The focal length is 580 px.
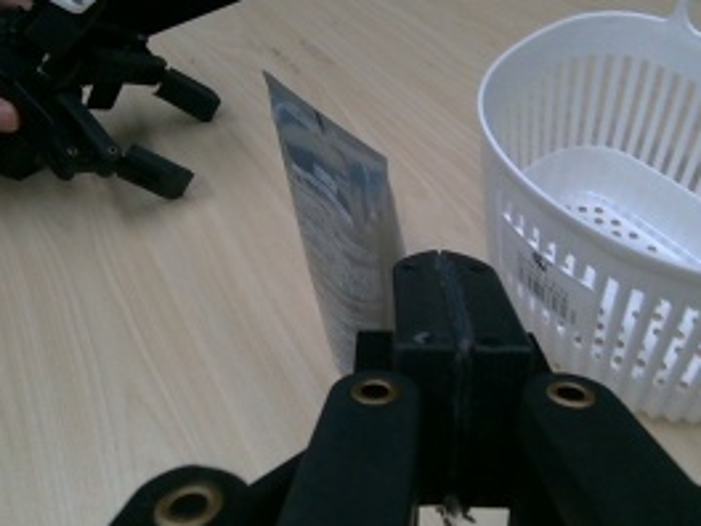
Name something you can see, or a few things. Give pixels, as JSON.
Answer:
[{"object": "pouch", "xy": [341, 237]}]

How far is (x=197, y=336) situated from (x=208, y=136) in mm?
173

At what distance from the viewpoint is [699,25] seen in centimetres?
41.0

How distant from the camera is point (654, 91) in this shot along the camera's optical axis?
0.25 m

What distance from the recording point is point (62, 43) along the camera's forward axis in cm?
32.1

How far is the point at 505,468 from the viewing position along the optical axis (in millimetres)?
78

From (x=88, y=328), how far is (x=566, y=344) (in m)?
0.24

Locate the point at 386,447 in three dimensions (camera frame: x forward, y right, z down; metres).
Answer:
(0.061, 0.004, 0.020)

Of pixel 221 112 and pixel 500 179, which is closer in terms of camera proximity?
pixel 500 179

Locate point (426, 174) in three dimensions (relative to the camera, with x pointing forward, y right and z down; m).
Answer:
(0.349, 0.047, -0.054)

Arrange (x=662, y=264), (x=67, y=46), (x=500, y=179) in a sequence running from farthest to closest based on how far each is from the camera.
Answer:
1. (x=67, y=46)
2. (x=500, y=179)
3. (x=662, y=264)

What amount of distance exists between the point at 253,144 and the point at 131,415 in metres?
0.20

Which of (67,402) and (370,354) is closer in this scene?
(370,354)

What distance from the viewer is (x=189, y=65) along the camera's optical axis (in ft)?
1.59

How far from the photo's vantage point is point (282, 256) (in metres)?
0.33

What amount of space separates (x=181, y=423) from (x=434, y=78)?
0.29 meters

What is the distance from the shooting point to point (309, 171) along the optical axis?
17.5 centimetres

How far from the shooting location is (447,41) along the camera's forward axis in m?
0.45
